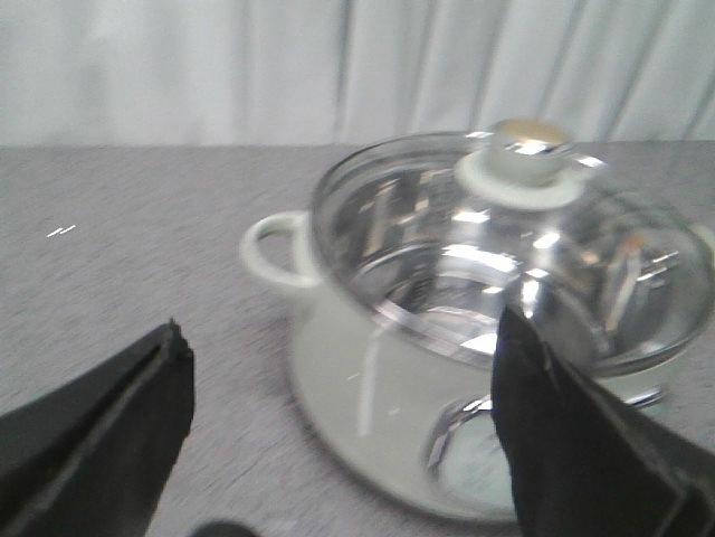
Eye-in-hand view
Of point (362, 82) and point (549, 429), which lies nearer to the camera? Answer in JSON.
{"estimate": "point (549, 429)"}
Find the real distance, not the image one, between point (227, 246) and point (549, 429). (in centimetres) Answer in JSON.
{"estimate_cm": 45.4}
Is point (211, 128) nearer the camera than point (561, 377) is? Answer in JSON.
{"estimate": false}
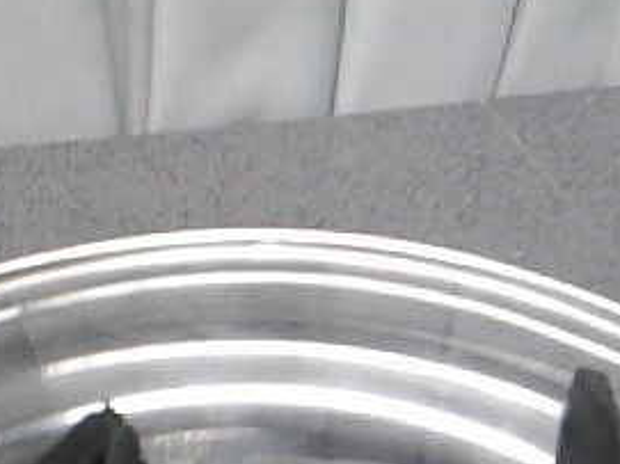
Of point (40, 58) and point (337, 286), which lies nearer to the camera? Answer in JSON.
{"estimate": "point (337, 286)"}
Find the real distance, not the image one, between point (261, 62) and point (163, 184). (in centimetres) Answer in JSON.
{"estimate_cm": 8.1}
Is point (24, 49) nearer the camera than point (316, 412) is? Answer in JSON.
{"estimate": false}
